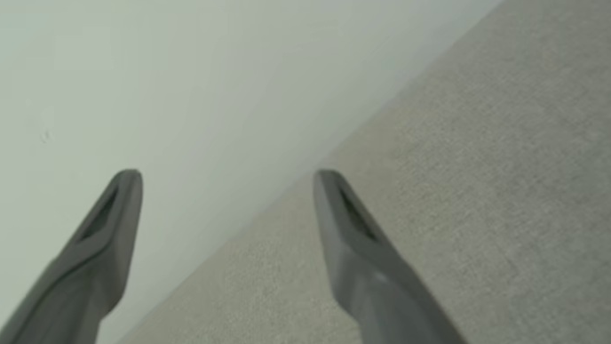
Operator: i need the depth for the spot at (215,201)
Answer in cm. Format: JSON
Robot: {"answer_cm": 66.4}
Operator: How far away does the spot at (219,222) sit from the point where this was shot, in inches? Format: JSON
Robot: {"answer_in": 26.9}
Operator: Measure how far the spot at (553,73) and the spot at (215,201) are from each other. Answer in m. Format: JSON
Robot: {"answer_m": 0.484}
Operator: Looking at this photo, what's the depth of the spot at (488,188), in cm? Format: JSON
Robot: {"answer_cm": 27.0}
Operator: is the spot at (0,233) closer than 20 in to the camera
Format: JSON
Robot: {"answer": false}
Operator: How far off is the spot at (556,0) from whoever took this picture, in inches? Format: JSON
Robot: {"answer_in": 13.5}
